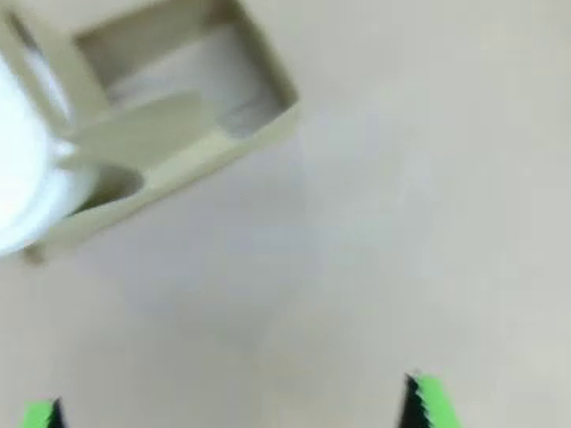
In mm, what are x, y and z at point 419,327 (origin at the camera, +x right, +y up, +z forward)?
(92, -75, 379)

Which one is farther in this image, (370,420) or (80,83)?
(370,420)

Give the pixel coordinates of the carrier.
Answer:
(172, 138)

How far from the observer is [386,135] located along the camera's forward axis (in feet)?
1.245

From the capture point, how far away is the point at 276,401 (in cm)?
37.7

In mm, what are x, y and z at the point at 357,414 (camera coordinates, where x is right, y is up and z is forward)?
(52, -136, 378)

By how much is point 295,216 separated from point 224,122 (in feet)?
0.255

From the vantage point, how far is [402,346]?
14.91 inches

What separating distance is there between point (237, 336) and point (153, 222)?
0.095 m

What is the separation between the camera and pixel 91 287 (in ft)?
1.232

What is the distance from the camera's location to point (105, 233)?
0.376m

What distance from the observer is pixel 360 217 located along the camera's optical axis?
0.379 metres

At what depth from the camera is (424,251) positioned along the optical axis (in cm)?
38.0

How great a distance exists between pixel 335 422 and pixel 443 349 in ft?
0.293

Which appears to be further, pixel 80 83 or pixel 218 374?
pixel 218 374

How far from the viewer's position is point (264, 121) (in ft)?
1.240

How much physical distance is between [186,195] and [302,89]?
10.5 cm

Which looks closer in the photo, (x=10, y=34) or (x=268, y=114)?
(x=10, y=34)
